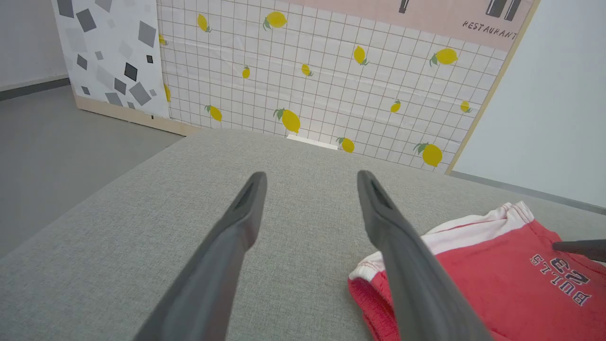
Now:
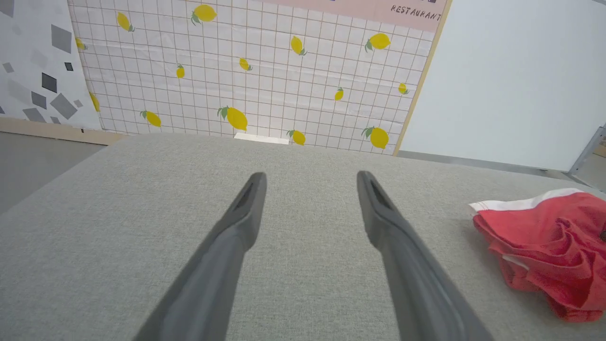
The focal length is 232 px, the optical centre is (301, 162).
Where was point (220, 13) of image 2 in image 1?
[290, 20]
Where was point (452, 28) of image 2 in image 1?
[527, 48]
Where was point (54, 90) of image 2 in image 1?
[134, 78]
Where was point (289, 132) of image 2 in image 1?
[338, 139]
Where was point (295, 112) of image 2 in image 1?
[348, 120]
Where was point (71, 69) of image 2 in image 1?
[151, 61]
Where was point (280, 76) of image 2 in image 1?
[339, 83]
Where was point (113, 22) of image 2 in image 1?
[193, 22]
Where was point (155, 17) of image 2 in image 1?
[230, 21]
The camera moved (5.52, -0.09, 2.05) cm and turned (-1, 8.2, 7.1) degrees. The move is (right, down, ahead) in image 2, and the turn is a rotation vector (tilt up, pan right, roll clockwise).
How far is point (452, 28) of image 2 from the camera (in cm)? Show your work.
In image 1: (527, 48)
Lens distortion: too large to triangulate
Estimated depth ≈ 89.2 cm
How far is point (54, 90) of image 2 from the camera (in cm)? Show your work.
In image 1: (134, 78)
Lens distortion: too large to triangulate
Estimated depth ≈ 88.2 cm
